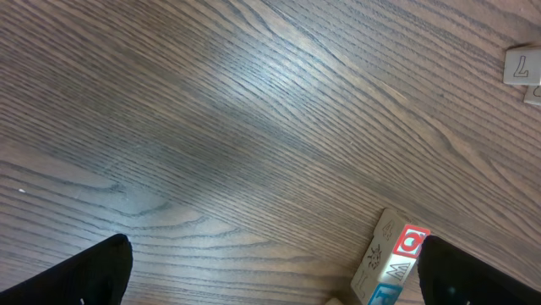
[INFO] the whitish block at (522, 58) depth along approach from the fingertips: 6.7 inches
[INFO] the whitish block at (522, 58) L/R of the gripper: right
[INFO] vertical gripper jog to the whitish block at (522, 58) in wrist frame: up 1.7 inches
